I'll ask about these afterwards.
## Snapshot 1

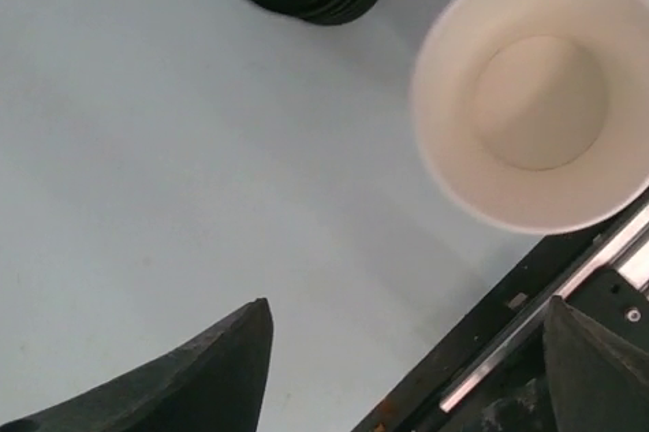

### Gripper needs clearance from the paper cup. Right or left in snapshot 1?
left

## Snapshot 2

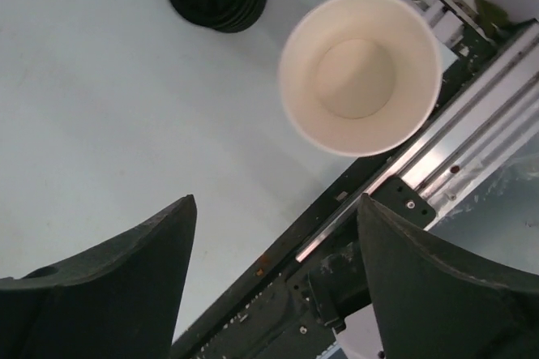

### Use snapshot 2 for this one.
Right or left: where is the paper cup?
right

